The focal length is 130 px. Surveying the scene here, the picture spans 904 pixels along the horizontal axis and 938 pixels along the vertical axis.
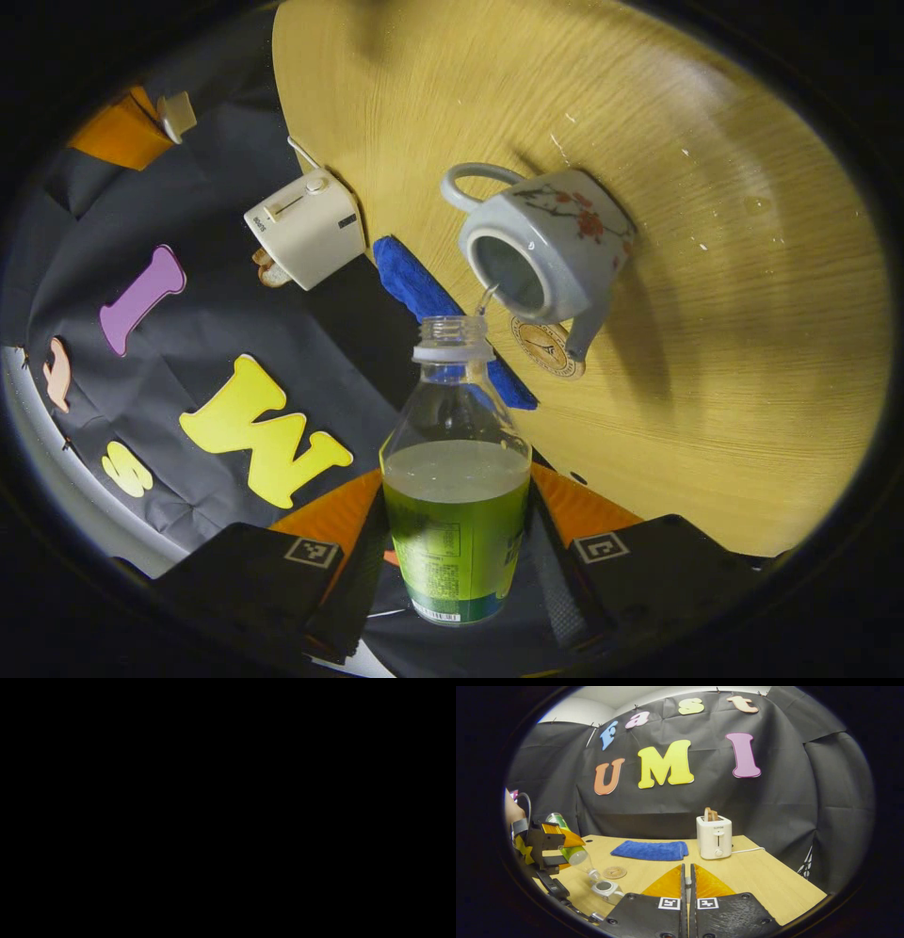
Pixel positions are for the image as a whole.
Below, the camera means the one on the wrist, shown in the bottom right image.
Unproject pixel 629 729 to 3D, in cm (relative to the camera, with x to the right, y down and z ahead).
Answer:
(-45.2, -79.5, 77.3)

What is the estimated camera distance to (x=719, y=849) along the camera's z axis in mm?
414

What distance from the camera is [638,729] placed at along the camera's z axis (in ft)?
2.441

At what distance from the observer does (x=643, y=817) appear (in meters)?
0.725

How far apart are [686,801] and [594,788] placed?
78.1 cm

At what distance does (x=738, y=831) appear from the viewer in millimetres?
620

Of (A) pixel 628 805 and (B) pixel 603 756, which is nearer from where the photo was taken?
(A) pixel 628 805

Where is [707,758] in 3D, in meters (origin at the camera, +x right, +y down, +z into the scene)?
(0.145, -0.327, 0.604)

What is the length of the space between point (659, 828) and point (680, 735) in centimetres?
67.5

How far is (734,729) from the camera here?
1.770 feet

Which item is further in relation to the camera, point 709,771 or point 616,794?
point 616,794

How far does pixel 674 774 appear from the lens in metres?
0.669

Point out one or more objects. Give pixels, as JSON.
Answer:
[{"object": "teapot", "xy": [607, 891]}]

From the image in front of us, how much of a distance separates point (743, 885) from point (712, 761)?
63.6 cm

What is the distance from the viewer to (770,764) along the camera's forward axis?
48.1 cm

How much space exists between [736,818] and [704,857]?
0.309 m

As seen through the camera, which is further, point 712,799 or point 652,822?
point 652,822

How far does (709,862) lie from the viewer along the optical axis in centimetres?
41.3
